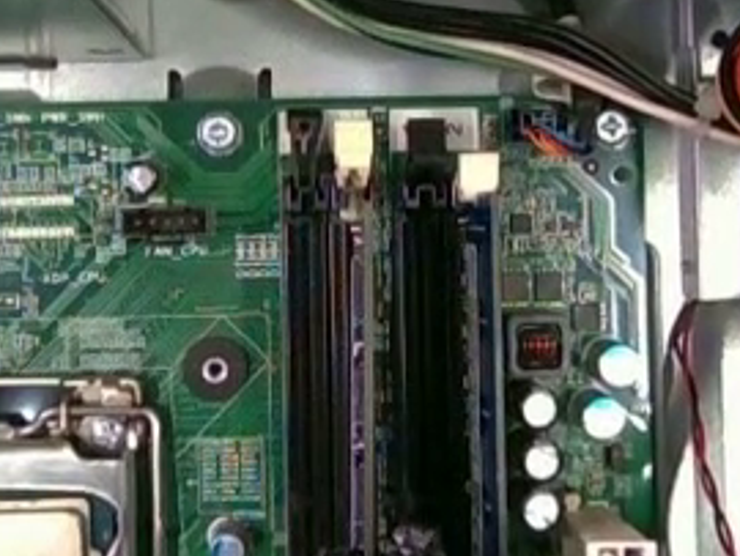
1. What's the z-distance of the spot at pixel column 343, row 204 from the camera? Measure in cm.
~19.6 cm
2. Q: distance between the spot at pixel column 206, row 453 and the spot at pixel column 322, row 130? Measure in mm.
~63 mm
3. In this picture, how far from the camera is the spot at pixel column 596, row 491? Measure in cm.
~20.0 cm
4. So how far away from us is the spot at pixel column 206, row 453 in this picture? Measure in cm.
~20.1 cm
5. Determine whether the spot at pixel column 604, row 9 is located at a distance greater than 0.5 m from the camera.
no
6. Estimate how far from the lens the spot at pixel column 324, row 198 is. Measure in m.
~0.196 m
